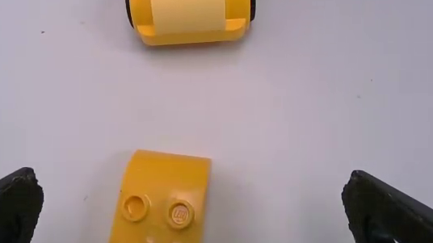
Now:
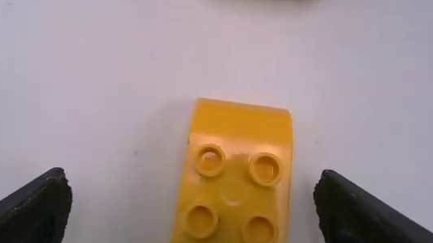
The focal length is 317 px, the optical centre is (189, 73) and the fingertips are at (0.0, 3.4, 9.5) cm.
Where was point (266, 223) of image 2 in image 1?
out of view
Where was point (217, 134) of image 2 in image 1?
[144, 183]
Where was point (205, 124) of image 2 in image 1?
[135, 175]
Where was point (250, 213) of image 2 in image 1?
out of view
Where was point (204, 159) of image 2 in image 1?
[131, 206]
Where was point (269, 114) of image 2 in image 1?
[189, 164]
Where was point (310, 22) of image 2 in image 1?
[235, 72]
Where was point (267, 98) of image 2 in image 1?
[198, 146]
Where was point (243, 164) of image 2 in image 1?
[162, 209]
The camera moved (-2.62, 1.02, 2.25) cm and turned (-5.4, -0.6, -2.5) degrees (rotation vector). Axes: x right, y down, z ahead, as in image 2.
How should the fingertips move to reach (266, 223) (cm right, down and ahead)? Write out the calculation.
In image 1: out of view, so can't triangulate
Estimated depth ~ 8.7 cm
Right of the camera = (x - centre x) * depth / focal length = (266 - 189) * 8.7 / 317 = 2.1 cm
Down from the camera = (y - centre y) * depth / focal length = (223 - 73) * 8.7 / 317 = 4.1 cm
Offset = (right, down, depth) - fingertips = (2.1, 4.1, 8.7) - (0.0, 3.4, 9.5) = (2.1, 0.7, -0.8) cm
Between the fingers? maybe
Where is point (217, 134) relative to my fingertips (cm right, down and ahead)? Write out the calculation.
In image 1: (144, 183)
Lens distortion: small
Without the rotation = (144, 183) rotated by (5.4, 0.6, 2.5) degrees = (145, 148)
Shift in x = 145 - 217 = -72 px
Pixels from centre = 145 - 189 = -44 px
Depth = (focal length * move right - pixels from centre * move ahead) / shift = (317 * (-2.62) - (-44) * 2.25) / (-72) = (-830.54 - (-99)) / (-72) = -731.54 / (-72) = 10.2 cm
Right of the camera = (x - centre x) * depth / focal length = (217 - 189) * 10.2 / 317 = 0.9 cm
Down from the camera = (y - centre y) * depth / focal length = (134 - 73) * 10.2 / 317 = 2.0 cm
Offset = (right, down, depth) - fingertips = (0.9, 2.0, 10.2) - (0.0, 3.4, 9.5) = (0.9, -1.4, 0.7) cm
Between the fingers? maybe
